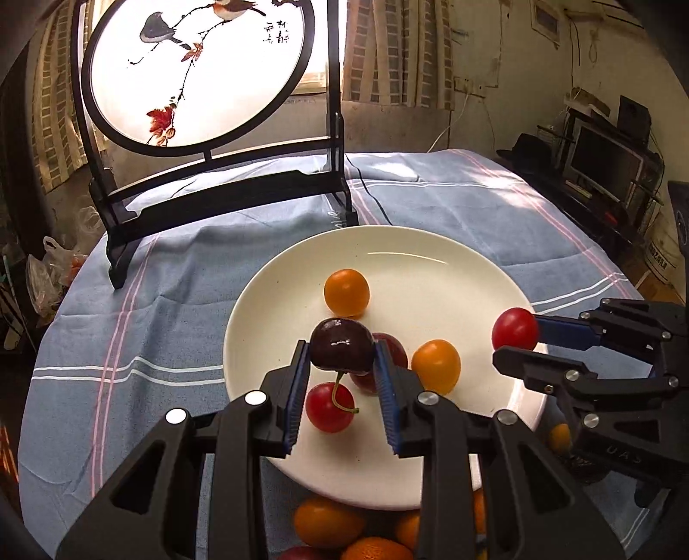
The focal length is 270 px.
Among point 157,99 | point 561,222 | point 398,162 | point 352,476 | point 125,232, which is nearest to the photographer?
point 352,476

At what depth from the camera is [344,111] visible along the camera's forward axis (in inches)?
34.31

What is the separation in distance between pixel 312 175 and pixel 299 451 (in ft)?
1.07

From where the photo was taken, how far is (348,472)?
0.13m

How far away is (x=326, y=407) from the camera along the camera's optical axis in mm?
143

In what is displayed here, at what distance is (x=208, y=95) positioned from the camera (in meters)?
0.23

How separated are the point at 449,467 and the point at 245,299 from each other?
0.626 ft

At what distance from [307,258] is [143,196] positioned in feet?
1.59

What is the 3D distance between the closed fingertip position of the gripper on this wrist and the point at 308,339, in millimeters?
85

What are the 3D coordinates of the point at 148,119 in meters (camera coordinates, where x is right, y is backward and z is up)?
(-0.232, -0.210, 0.198)

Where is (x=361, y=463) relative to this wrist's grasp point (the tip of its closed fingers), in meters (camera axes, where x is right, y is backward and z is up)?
(0.014, -0.008, -0.079)

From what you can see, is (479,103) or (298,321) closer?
(298,321)

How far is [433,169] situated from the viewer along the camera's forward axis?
0.51m

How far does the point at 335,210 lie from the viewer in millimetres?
370

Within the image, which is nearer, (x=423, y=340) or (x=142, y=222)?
(x=423, y=340)

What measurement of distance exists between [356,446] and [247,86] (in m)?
0.38

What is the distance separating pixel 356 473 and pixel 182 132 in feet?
1.25

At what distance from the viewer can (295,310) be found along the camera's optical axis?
0.23 meters

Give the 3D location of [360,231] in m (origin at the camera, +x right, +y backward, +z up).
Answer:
(0.021, -0.275, 0.054)

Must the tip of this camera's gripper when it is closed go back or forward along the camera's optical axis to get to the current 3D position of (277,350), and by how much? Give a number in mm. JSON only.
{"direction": "forward", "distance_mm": 69}

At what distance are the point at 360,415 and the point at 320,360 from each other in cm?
8.1

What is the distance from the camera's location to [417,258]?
26.8cm

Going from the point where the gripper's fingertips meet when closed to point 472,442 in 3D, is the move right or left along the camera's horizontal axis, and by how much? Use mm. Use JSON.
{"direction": "right", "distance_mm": 40}

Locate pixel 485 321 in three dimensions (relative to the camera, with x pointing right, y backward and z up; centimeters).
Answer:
(13.5, -21.7, -3.5)

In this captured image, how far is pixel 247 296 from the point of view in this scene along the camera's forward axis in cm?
20.9

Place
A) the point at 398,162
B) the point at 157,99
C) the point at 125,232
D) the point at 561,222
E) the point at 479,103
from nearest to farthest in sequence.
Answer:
the point at 157,99 → the point at 125,232 → the point at 561,222 → the point at 398,162 → the point at 479,103
